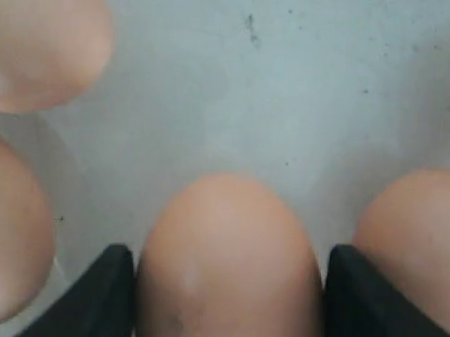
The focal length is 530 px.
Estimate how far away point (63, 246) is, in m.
0.141
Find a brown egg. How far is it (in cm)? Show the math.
Location: (230, 295)
Edges: (138, 299), (321, 299)
Apparent size = 321 − 138 = 183 px
True size ≈ 3.8 cm
Depth = focal length × true size / apparent size = 530 × 3.8 / 183 = 11.0 cm
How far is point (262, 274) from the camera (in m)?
0.105
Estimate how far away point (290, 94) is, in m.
0.146
